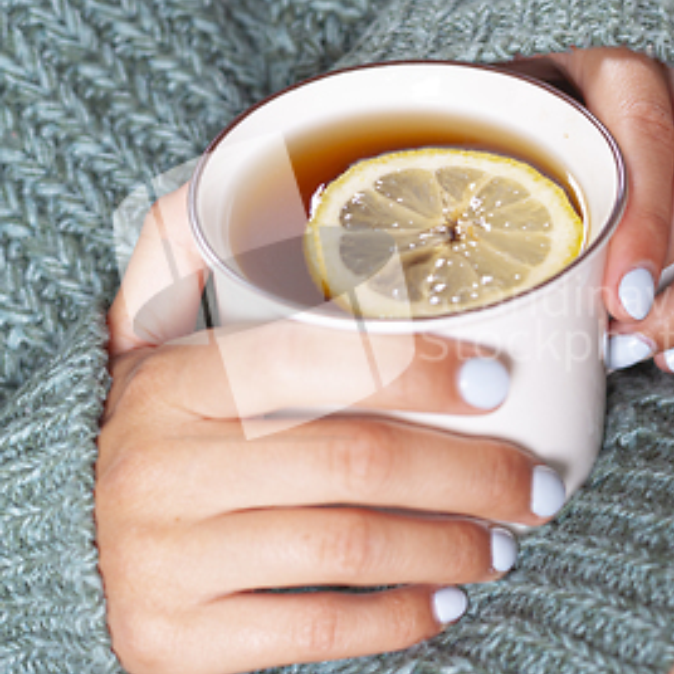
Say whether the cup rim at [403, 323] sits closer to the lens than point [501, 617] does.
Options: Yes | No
Yes
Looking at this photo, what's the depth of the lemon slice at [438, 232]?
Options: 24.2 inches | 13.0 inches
13.0 inches
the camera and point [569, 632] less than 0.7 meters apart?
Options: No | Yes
Yes
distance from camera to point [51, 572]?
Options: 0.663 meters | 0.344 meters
0.344 meters
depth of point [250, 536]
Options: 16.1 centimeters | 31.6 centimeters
31.6 centimeters
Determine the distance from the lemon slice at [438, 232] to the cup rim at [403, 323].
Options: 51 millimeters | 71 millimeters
51 millimeters
